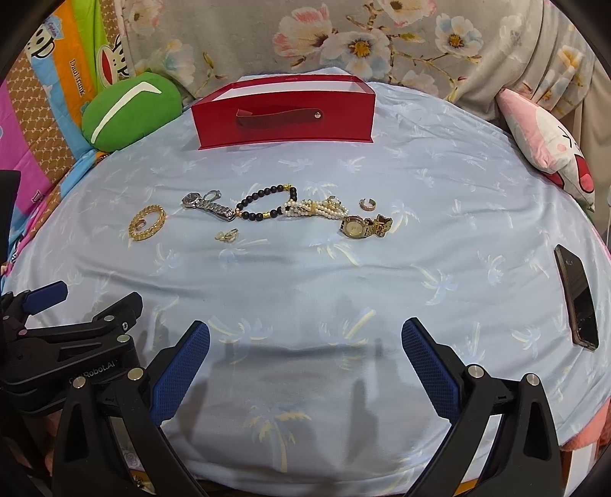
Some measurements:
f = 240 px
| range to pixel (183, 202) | 0.270 m. |
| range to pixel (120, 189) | 0.327 m. |
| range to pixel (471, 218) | 0.243 m. |
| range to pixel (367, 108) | 0.327 m. |
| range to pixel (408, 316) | 0.170 m. |
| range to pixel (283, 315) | 0.175 m. |
